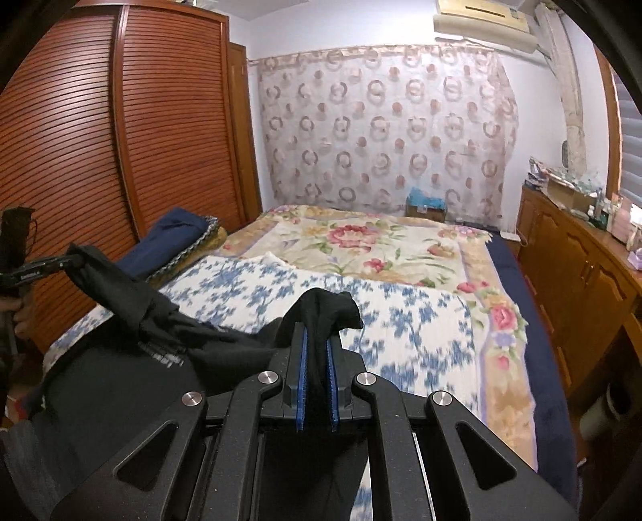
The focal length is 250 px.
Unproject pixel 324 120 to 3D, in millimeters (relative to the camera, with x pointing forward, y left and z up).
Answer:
(1894, -85, 1276)

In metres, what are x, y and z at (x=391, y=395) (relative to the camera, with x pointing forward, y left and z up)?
(0.067, -0.024, -0.040)

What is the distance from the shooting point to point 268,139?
2.17m

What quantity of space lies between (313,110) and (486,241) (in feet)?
5.72

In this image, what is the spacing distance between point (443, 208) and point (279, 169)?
1.57 m

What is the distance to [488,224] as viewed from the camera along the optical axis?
1.72 meters

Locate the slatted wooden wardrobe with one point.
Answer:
(120, 132)

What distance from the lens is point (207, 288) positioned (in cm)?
43.3

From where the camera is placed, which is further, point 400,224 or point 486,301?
point 400,224

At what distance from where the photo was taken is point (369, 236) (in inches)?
49.51

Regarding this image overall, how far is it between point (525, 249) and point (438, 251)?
47.27 inches

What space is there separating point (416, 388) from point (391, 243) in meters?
0.99

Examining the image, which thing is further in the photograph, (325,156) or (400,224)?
(325,156)

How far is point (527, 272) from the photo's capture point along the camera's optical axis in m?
1.40

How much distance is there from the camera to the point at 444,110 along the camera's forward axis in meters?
1.47

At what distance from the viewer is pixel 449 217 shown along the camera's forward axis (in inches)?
71.95

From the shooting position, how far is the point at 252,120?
210.6 cm

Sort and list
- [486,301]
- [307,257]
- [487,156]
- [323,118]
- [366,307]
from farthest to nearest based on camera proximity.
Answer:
[323,118]
[487,156]
[307,257]
[486,301]
[366,307]
